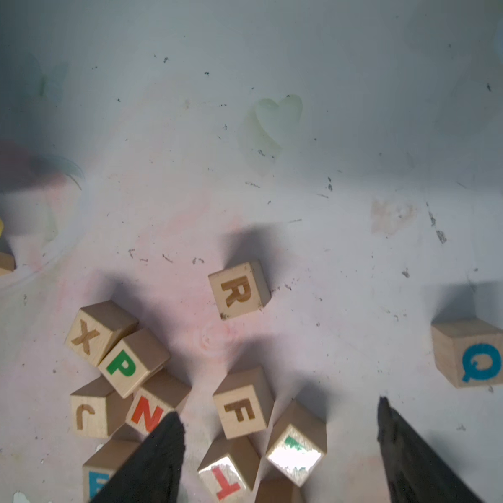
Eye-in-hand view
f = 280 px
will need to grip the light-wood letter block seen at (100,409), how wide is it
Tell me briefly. Around 42mm, I'd say.
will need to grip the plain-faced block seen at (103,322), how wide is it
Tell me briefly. Around 33mm, I'd say.
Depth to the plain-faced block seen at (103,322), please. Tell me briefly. Maybe 202mm.
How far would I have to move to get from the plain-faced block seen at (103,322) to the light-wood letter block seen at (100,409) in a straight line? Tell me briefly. Estimated: 60mm.
